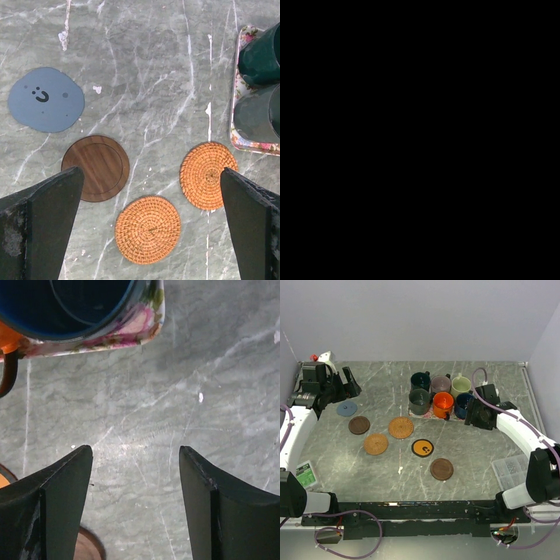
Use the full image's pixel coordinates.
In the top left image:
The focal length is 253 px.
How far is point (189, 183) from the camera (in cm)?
39.1
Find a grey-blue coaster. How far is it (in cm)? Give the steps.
Pixel: (47, 107)
Edge pixels: (20, 78), (72, 125)
Span in pixels = √((72 - 20)² + (125 - 78)²) = 70 px
Actual span ≈ 8.5 cm
Depth = focal length × actual span / span in pixels = 253 × 8.5 / 70 = 30.7 cm
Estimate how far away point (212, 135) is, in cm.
41.2
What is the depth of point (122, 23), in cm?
36.4
